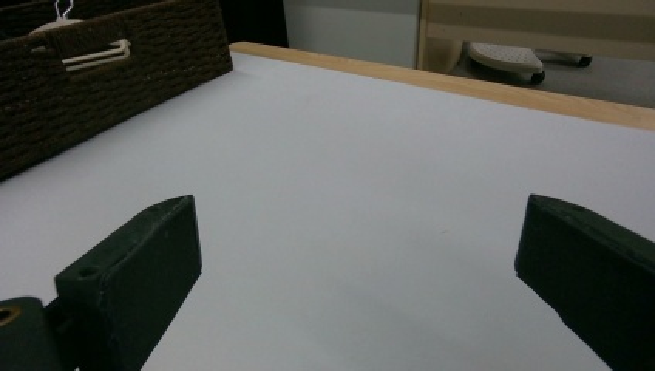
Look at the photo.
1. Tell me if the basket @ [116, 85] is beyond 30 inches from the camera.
no
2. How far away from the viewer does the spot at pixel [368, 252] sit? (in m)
0.243
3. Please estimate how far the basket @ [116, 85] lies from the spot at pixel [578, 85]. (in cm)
192.1
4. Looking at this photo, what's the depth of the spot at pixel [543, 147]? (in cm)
31.6
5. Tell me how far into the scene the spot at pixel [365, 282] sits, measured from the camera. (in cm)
22.4
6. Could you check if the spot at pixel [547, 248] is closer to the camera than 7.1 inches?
yes
